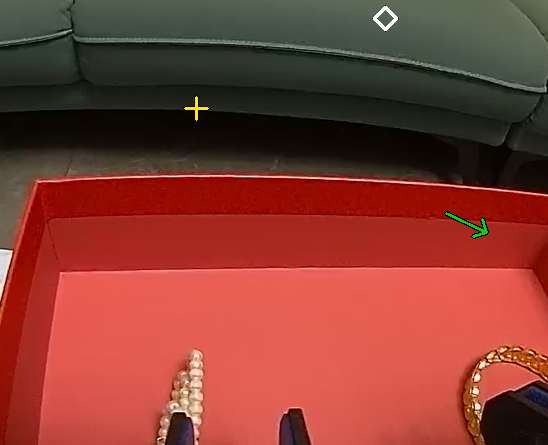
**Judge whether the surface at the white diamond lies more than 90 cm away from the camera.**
no

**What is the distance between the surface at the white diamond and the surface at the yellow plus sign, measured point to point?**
~30.4 cm

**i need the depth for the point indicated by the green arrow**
~22.4 cm

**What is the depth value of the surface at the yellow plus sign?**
~74.5 cm

